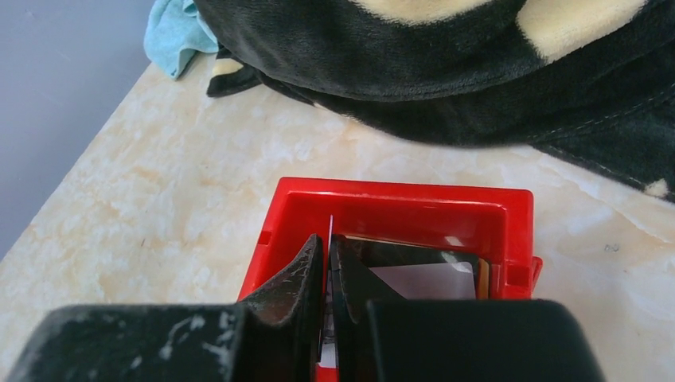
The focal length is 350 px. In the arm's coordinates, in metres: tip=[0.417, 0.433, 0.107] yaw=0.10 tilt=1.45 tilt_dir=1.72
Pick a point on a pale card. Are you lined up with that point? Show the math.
Pale card: pixel (422, 282)
Going straight down, the gripper lands at: (382, 292)
Gap right in the picture: about 0.029 m
Gap up in the picture: about -0.004 m
Picture right, in the arm's axes = (cos(yaw), sin(yaw)) = (cos(0.10), sin(0.10)) = (0.995, 0.100)
Picture up, in the arm's axes = (-sin(yaw), cos(yaw)) = (-0.100, 0.995)
Move = gap right * picture right + gap up * picture up = 0.029 * (0.995, 0.100) + (-0.004) * (-0.100, 0.995) = (0.029, -0.001) m
Goal = tip + move = (0.417, 0.433) + (0.029, -0.001) = (0.446, 0.432) m
Length of the move = sqrt(0.029^2 + (-0.001)^2) = 0.029 m
Lined up (within 0.02 m)? 0.029 >= 0.02, so no
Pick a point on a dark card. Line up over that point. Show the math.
Dark card: pixel (399, 253)
Going straight down, the gripper lands at: (382, 292)
Gap right in the picture: about 0.019 m
Gap up in the picture: about 0.014 m
Picture right, in the arm's axes = (cos(yaw), sin(yaw)) = (cos(0.10), sin(0.10)) = (0.995, 0.100)
Picture up, in the arm's axes = (-sin(yaw), cos(yaw)) = (-0.100, 0.995)
Move = gap right * picture right + gap up * picture up = 0.019 * (0.995, 0.100) + 0.014 * (-0.100, 0.995) = (0.018, 0.016) m
Goal = tip + move = (0.417, 0.433) + (0.018, 0.016) = (0.435, 0.449) m
Length of the move = sqrt(0.018^2 + 0.016^2) = 0.024 m
Lined up to begin with (within 0.02 m)? 0.024 >= 0.02, so no
